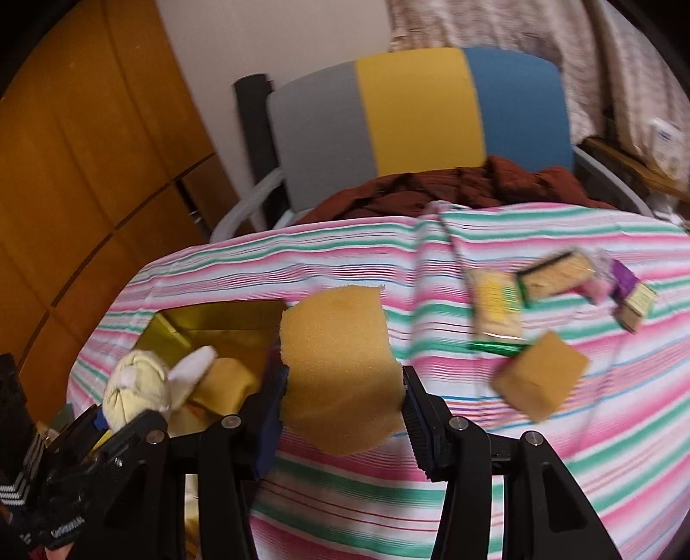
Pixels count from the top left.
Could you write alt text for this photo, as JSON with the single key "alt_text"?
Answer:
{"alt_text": "Black gripper jaws holding a tan, spongy-looking piece over a table covered with a striped cloth"}
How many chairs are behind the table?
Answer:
Just one
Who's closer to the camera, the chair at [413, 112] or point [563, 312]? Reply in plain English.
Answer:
It's point [563, 312].
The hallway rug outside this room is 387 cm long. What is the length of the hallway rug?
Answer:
The hallway rug is 387 cm long.
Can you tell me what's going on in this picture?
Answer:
A black gripper holds a tan, spongy-looking piece above a table with a striped cloth, with a box of items on the left, small packets on the right and a chair behind.
